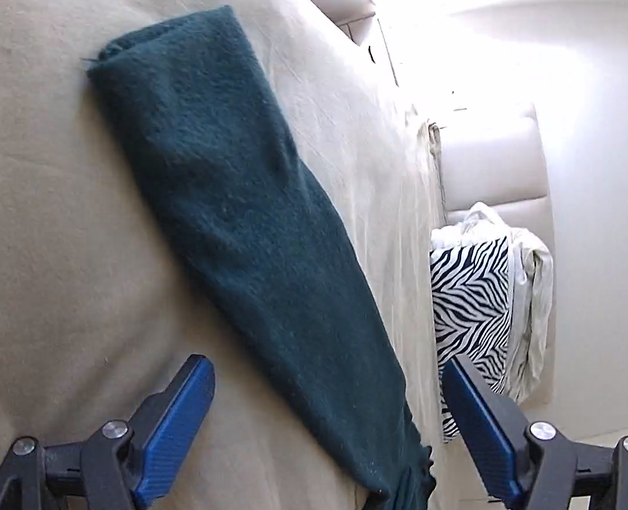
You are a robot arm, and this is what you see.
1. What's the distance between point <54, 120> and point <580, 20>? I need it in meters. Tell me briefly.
In the real scene, point <54, 120> and point <580, 20> are separated by 2.490m, point to point.
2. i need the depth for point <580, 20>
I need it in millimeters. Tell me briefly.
Measured from the camera, point <580, 20> is 1302mm away.
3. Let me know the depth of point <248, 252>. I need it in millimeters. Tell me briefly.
The camera is separated from point <248, 252> by 136mm.
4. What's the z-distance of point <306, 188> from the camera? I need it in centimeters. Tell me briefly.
The z-distance from the camera to point <306, 188> is 18.7cm.
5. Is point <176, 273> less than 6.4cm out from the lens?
nope
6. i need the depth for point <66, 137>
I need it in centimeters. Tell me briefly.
Point <66, 137> sits 7.6cm from the camera.
